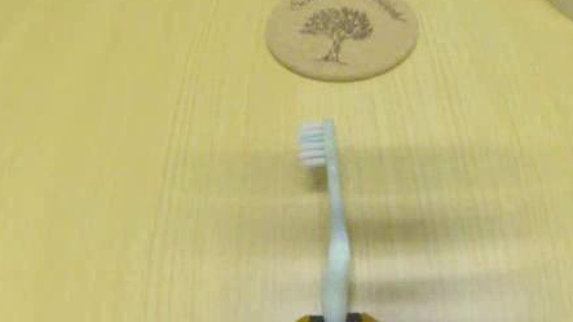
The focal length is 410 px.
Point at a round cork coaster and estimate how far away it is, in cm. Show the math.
Location: (342, 31)
Endpoints: (265, 31), (418, 31)
Apparent size = 418 - 265 = 153 px
Physical size ≈ 9.9 cm
Depth = focal length * physical size / apparent size = 410 * 9.9 / 153 = 26.5 cm
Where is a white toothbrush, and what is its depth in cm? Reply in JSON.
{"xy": [318, 157], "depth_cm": 18.3}
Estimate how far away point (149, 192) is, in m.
0.203
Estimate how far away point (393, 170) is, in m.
0.205
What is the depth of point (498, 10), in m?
0.266
